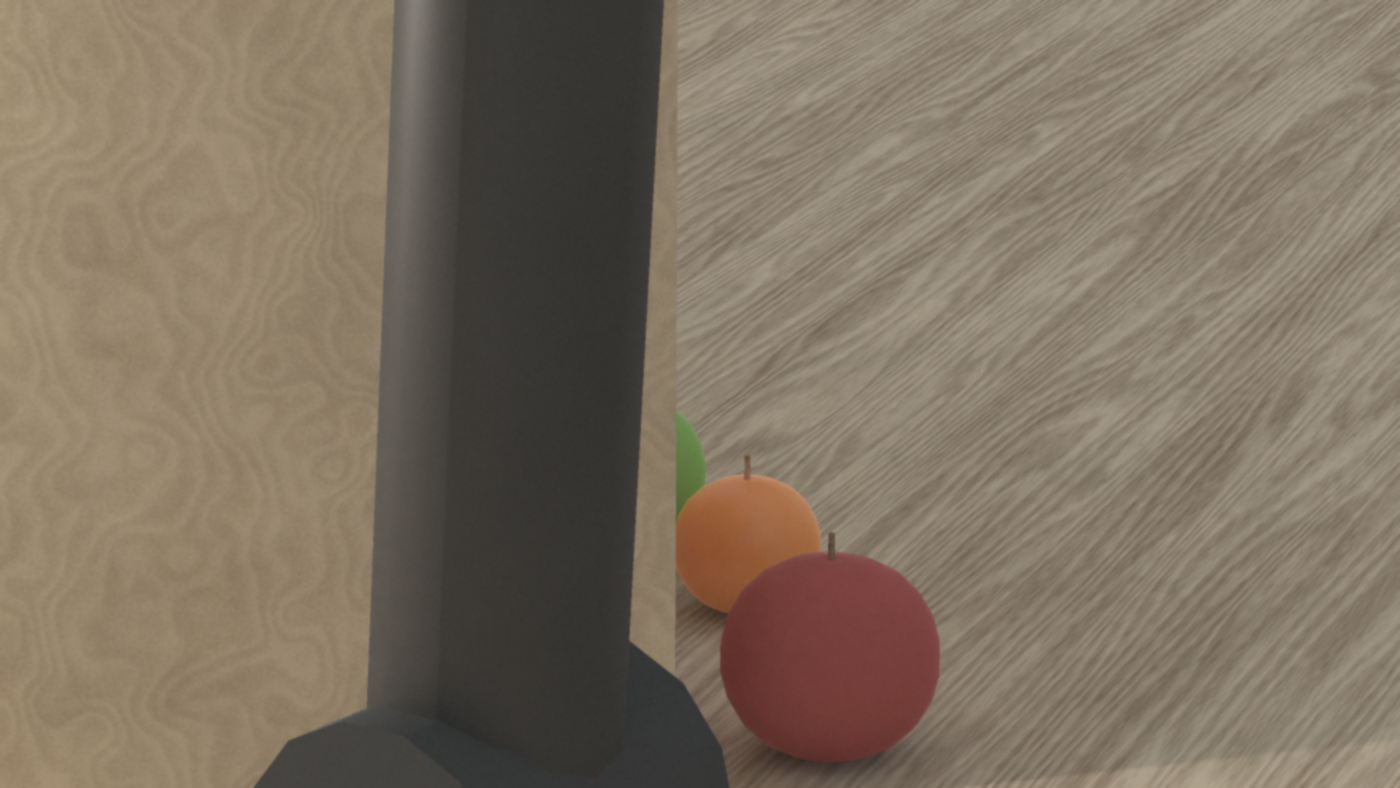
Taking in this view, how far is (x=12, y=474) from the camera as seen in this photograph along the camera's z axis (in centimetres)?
195.4

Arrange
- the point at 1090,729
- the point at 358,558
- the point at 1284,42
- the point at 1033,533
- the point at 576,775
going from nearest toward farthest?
the point at 576,775
the point at 358,558
the point at 1090,729
the point at 1033,533
the point at 1284,42

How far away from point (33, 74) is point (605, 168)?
1.217ft

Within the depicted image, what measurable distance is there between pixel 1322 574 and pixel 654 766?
2.306 ft

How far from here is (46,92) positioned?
6.302 feet

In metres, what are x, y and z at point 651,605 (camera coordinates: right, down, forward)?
(-0.017, 0.076, 2.026)

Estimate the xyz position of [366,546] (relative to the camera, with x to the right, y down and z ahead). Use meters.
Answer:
(-0.118, 0.054, 1.993)

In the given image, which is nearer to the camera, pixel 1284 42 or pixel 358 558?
pixel 358 558

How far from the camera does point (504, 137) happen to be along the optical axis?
159.7cm

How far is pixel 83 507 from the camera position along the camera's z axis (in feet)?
6.441

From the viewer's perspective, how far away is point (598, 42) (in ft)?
5.229

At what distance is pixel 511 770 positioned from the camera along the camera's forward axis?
64.88 inches

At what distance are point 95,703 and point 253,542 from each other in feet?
0.260

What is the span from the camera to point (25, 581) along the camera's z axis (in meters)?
1.965

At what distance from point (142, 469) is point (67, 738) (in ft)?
0.330

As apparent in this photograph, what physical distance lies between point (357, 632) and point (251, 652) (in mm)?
38

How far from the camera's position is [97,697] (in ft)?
6.506

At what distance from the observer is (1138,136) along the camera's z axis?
122.16 inches

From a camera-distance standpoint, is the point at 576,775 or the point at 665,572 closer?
the point at 576,775

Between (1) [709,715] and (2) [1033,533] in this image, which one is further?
(2) [1033,533]

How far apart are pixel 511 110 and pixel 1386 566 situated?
2.759 feet

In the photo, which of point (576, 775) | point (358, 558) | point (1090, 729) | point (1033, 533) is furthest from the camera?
point (1033, 533)

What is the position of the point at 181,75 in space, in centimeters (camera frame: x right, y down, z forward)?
(-17.7, -10.9, 193.1)
